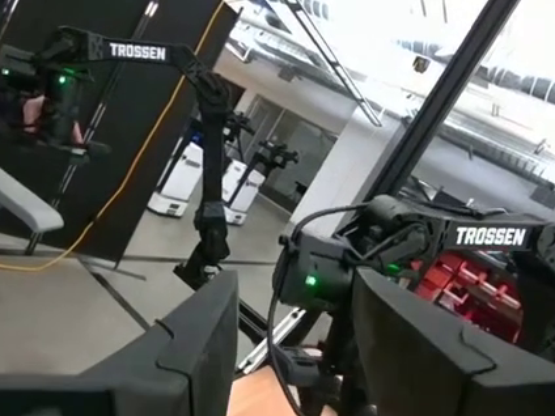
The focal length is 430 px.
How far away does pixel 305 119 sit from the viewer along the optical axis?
17.355 feet

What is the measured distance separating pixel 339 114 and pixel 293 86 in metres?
0.66

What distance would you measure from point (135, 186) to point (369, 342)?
8.003 feet

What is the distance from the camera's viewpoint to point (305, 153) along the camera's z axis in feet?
17.51

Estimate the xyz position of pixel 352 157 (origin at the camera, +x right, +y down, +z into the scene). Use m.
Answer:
(0.921, -0.622, 5.312)

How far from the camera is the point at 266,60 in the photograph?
521.6cm

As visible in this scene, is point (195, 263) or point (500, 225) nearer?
point (500, 225)

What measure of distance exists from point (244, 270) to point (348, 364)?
3.28 m

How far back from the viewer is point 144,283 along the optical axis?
8.535ft

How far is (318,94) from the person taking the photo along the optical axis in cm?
523.3

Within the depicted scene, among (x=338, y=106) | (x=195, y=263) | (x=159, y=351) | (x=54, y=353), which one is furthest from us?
(x=338, y=106)

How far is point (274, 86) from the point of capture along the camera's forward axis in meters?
5.24

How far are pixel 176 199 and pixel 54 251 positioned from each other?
5.343 ft

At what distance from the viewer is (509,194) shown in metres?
4.55

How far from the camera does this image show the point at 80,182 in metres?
2.16

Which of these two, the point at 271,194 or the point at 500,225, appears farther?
the point at 271,194

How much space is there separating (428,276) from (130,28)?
77.91 inches

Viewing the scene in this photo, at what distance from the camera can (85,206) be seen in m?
2.23

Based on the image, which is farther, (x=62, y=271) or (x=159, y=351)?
(x=62, y=271)

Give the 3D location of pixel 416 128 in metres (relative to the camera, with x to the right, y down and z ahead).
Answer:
(0.219, -0.125, 0.683)

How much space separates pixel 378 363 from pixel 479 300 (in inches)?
91.07

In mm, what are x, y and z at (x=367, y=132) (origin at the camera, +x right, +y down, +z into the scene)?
(1094, -926, 5295)

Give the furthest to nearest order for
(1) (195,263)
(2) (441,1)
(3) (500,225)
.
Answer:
(2) (441,1) → (1) (195,263) → (3) (500,225)
